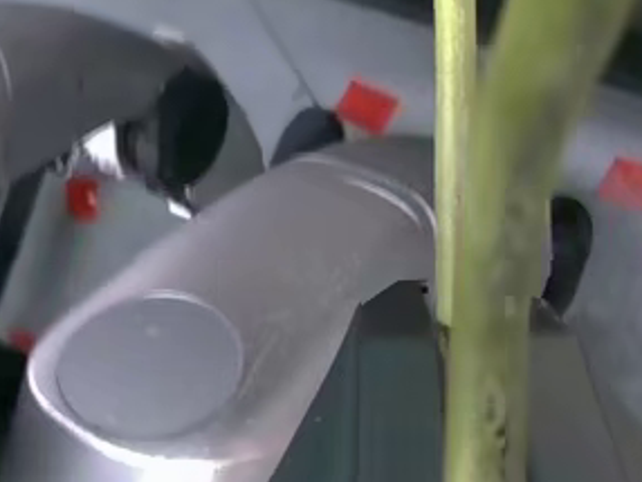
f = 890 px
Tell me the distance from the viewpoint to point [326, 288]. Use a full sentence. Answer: The distance between the camera and point [326, 288] comes out to 11 inches.
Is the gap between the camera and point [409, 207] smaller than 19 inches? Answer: yes
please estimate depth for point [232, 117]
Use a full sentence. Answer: Point [232, 117] sits 24 inches from the camera.
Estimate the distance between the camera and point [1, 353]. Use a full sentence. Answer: The camera sees point [1, 353] at a depth of 10 inches.
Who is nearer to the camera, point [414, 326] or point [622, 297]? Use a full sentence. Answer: Measured from the camera, the closer of point [414, 326] and point [622, 297] is point [414, 326].
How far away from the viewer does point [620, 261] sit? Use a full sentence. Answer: In camera coordinates, point [620, 261] has a depth of 30 inches.
